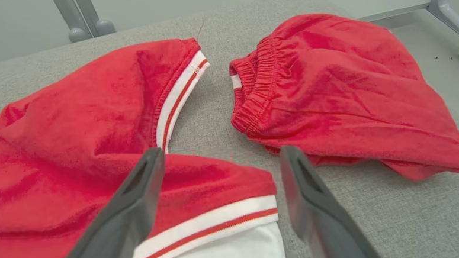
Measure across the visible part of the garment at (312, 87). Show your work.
True size ~ 17.9 cm
Opposite edges: (230, 74), (447, 109)
Size in the image = sqrt((447 - 230)**2 + (109 - 74)**2) = 220 px
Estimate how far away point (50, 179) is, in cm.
22.4
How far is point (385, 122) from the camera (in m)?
0.20
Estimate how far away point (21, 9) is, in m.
0.59
